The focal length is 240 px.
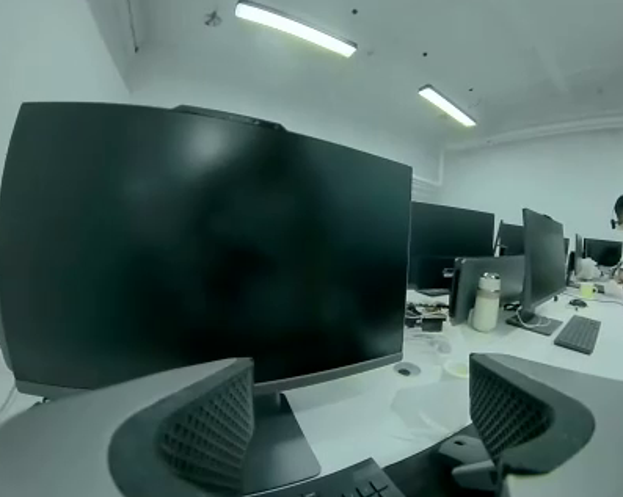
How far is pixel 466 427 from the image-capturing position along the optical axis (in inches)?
11.42

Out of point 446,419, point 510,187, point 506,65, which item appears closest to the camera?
point 446,419

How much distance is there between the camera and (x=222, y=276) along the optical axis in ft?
0.849

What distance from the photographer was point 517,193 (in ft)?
9.512

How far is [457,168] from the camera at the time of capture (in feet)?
12.840

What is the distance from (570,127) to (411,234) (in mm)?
3785

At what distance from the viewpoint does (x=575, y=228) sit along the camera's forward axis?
2095 mm

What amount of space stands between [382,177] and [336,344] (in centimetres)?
24.2

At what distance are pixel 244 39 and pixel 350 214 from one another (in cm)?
336.5

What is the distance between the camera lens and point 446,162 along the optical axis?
414.2 centimetres

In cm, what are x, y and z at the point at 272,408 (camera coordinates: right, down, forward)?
(-7.5, 26.0, 35.9)

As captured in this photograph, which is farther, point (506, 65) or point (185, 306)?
point (506, 65)

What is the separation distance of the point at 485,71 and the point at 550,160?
1.781 m

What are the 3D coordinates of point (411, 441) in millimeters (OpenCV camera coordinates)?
(138, 308, 290)

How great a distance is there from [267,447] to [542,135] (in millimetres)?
4647

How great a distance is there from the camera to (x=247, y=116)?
0.258 metres

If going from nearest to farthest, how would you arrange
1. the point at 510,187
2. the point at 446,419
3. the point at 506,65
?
the point at 446,419
the point at 506,65
the point at 510,187

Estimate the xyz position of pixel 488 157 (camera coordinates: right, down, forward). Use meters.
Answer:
(3.126, -1.694, 3.321)

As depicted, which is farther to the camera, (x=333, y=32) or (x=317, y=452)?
(x=333, y=32)

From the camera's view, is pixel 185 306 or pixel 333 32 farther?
pixel 333 32

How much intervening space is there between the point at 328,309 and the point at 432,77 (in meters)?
3.845

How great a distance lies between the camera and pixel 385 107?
3585 mm

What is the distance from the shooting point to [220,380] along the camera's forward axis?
0.074 m
